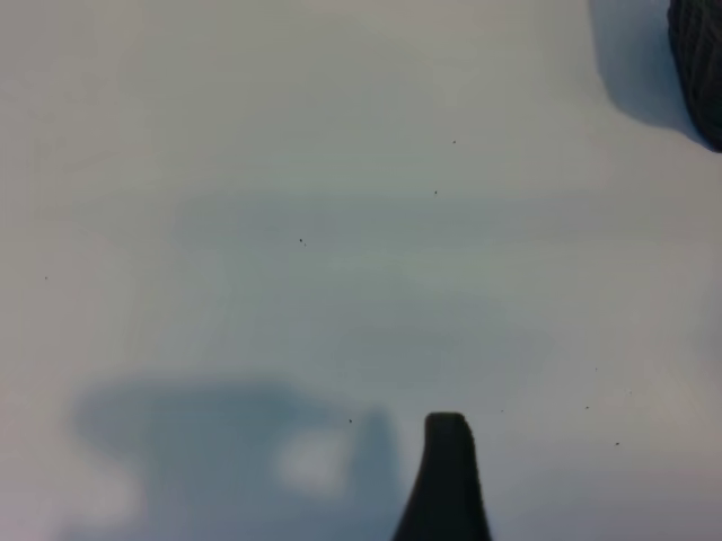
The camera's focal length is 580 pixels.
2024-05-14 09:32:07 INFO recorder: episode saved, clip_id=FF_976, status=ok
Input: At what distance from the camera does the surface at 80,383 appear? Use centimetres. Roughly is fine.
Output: In this image, the depth of the surface at 80,383 is roughly 30 cm.
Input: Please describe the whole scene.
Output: The camera looks at a pale, mostly bare surface dotted with small dark specks. A dark, blurry gripper tip rises from the bottom edge, with a soft shadow to its left. Part of a dark, textured object shows in the top right corner.
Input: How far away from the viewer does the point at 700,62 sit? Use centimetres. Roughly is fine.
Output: The point at 700,62 appears at a camera distance of 37 cm.
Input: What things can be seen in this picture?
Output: A pale speckled surface, a dark gripper tip, a dark textured object, and shadows
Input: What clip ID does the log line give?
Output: FF_976
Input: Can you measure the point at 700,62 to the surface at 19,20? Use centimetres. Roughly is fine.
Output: The estimated distance from the surface at 19,20 to the point at 700,62 is 47 cm.
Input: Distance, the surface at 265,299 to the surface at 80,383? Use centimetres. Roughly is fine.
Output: The 3D distance between the surface at 265,299 and the surface at 80,383 comes to 10 cm.
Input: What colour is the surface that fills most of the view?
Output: Pale bluish grey
